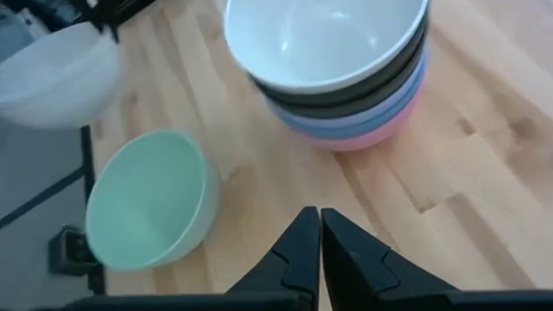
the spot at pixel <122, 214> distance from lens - 15.7 in.
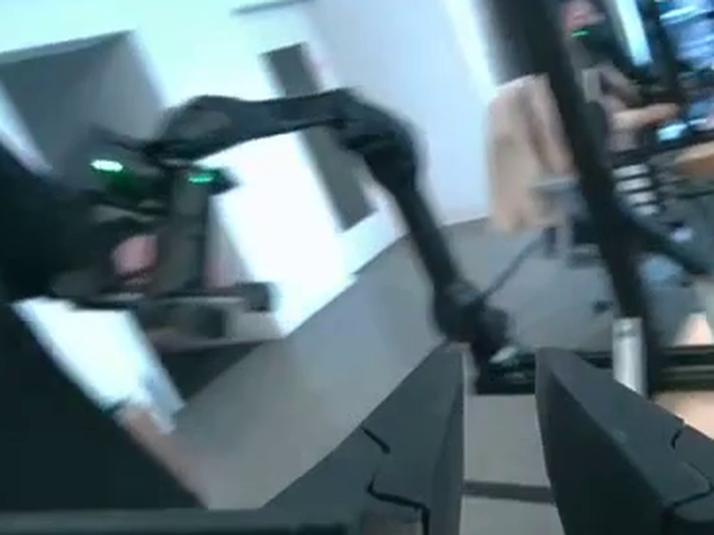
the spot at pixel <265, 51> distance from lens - 198.0 in.
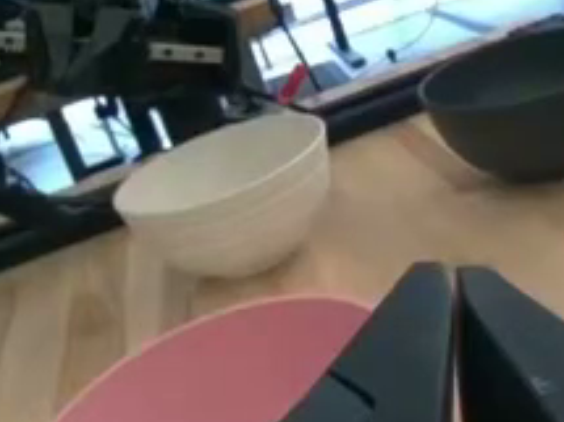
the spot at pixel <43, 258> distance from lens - 29.9 in.
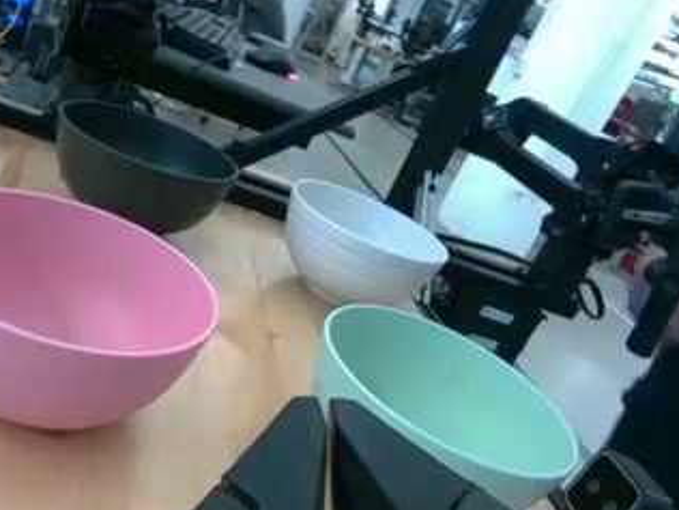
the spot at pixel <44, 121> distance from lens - 20.8 in.
